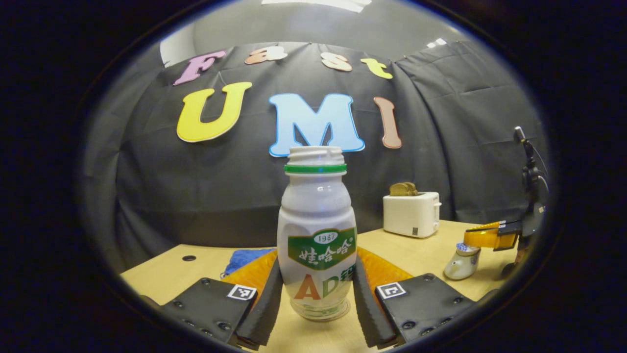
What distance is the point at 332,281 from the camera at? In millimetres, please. 88 millimetres
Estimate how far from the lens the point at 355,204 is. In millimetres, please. 603 millimetres
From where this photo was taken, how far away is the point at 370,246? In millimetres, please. 461 millimetres
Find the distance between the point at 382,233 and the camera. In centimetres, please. 56.8 centimetres
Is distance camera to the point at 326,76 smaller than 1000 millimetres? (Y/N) Y
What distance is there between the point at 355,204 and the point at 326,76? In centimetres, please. 71.3 centimetres
